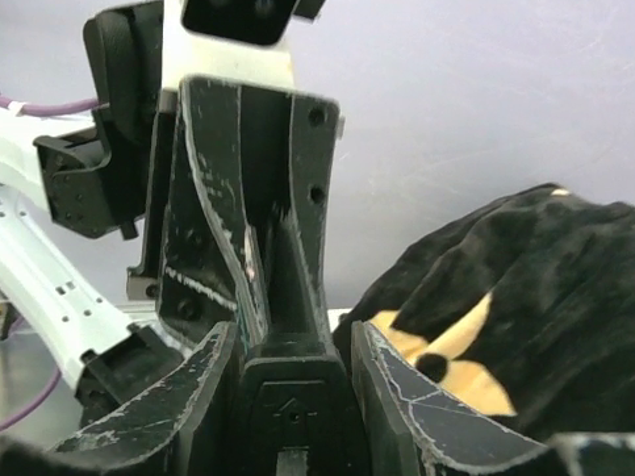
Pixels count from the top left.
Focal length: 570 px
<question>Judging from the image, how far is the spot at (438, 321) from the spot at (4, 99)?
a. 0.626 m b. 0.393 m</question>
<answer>b.</answer>
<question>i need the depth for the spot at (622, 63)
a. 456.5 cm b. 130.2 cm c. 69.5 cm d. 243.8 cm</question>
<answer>c.</answer>
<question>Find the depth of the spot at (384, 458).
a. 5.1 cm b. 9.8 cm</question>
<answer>b.</answer>
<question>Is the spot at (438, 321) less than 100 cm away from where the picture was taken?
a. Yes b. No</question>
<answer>a.</answer>
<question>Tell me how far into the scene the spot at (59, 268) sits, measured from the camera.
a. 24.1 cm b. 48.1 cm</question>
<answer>b.</answer>
